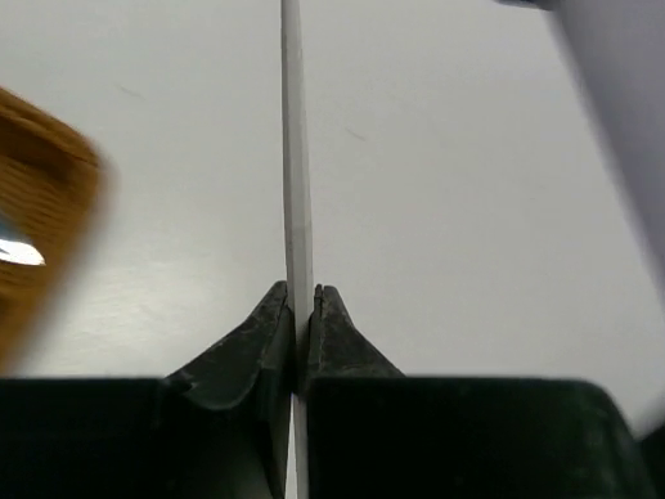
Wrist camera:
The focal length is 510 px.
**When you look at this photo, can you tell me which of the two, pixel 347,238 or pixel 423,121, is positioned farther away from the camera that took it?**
pixel 423,121

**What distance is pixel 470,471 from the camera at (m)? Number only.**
0.031

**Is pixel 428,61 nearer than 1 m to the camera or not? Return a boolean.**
true

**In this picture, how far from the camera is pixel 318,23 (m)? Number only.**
0.501

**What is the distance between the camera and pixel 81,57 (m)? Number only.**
0.395

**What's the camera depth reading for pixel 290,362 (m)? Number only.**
0.118

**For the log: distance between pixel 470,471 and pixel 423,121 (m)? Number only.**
0.517

